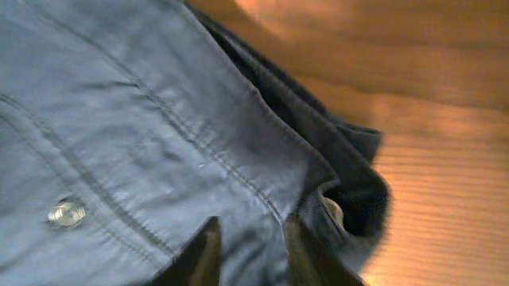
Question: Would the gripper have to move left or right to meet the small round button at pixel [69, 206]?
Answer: Left.

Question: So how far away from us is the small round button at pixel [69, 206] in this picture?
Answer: 15.6 centimetres.

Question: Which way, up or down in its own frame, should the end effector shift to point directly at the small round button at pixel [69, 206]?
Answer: Down.

